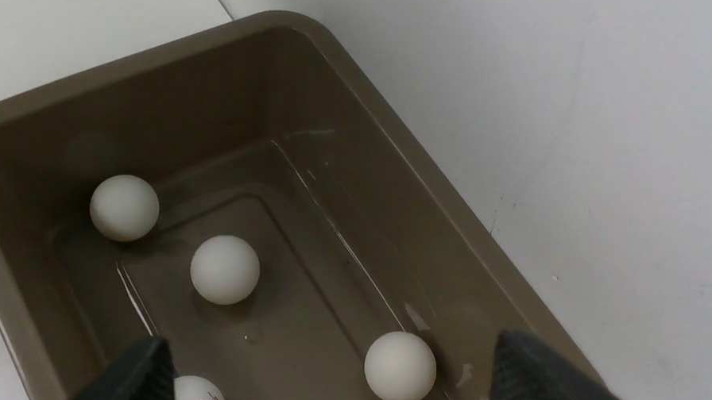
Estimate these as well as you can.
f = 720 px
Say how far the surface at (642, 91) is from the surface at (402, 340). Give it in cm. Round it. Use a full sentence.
Between the surface at (642, 91) and the surface at (402, 340), the distance is 20 centimeters.
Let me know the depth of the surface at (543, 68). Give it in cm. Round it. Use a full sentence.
Seen from the camera, the surface at (543, 68) lies at a depth of 30 centimeters.
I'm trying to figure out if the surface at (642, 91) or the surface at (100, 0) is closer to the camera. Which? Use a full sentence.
Of the surface at (642, 91) and the surface at (100, 0), the lower depth value goes to the surface at (642, 91).
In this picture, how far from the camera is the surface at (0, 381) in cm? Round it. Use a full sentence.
The camera's distance to the surface at (0, 381) comes out to 39 centimeters.
